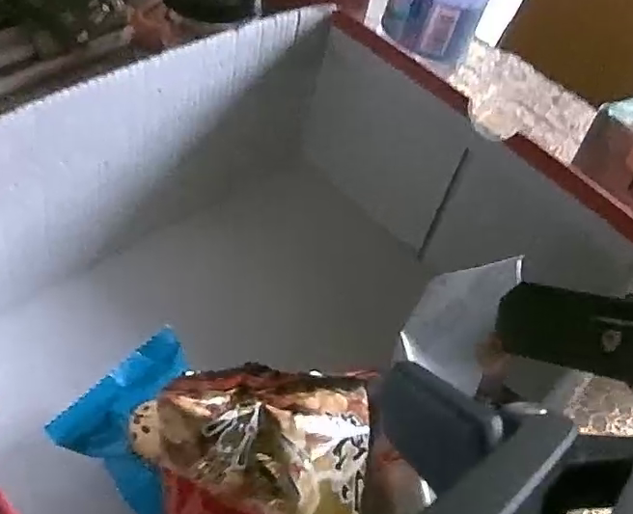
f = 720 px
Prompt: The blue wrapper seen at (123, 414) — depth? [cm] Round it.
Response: 26 cm.

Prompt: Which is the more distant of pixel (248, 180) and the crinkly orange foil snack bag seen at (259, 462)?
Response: Pixel (248, 180).

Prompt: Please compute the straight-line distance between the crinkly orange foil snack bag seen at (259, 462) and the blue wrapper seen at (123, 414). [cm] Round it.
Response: 7 cm.

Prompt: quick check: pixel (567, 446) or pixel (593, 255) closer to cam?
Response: Pixel (567, 446).

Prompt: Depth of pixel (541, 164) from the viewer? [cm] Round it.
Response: 32 cm.

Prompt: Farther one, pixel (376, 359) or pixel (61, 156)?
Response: Pixel (376, 359).

